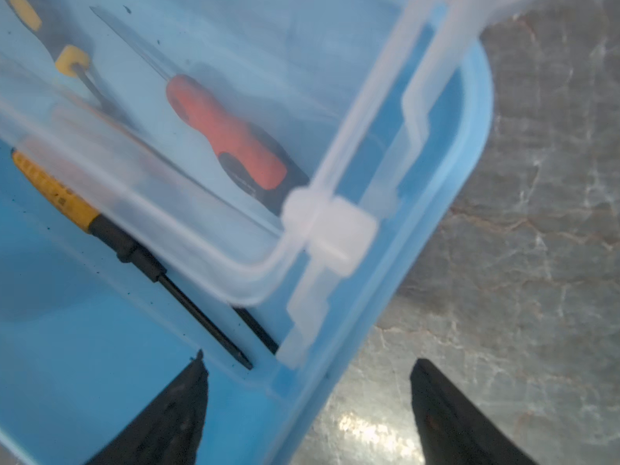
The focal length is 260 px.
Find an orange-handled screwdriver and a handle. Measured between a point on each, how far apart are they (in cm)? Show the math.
Orange-handled screwdriver: pixel (255, 161), depth ≈ 12.6 cm
Handle: pixel (42, 18), depth ≈ 13.6 cm
Difference across the image ≈ 13.4 cm
Depth difference = 13.6 − 12.6 = 1.0 cm
Distance = √(difference across the image² + depth difference²) = √(13.4² + 1.0²) = 13.4 cm
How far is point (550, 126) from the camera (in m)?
0.109
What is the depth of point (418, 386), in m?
0.091
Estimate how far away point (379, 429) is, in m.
0.129
